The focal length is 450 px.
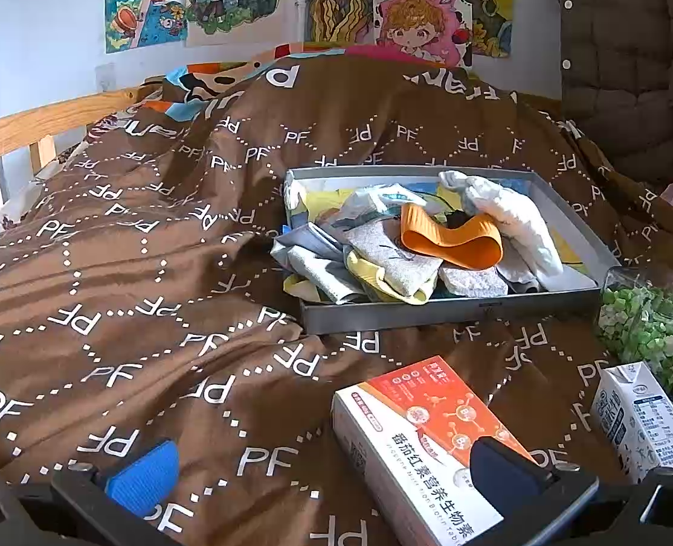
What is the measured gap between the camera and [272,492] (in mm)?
227

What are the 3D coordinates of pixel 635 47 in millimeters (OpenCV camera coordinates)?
(570, -459, 651)

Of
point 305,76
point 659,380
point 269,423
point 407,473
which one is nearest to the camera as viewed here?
point 407,473

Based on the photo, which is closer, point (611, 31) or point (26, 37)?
point (611, 31)

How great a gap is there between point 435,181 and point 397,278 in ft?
0.922

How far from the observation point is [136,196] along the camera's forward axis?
1.705 ft

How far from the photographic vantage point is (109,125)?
75.0 centimetres

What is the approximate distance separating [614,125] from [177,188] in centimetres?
76.6

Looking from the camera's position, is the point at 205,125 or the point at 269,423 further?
the point at 205,125

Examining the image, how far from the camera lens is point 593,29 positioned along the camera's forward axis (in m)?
0.719

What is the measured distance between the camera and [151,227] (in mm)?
408

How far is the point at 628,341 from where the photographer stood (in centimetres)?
33.2

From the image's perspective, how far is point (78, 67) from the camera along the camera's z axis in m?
1.101

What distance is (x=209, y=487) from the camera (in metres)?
0.225

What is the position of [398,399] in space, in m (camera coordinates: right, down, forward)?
(0.037, 0.075, 0.262)

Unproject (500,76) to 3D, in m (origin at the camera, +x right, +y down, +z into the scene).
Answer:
(0.438, -0.542, 1.083)

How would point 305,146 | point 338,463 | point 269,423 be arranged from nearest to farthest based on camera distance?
point 338,463 → point 269,423 → point 305,146

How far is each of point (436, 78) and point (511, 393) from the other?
0.603 metres

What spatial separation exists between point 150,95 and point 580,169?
0.891m

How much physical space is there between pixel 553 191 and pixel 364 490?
1.676 feet

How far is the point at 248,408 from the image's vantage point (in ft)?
0.946

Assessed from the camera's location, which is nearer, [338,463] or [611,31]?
[338,463]

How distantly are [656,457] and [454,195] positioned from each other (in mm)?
440
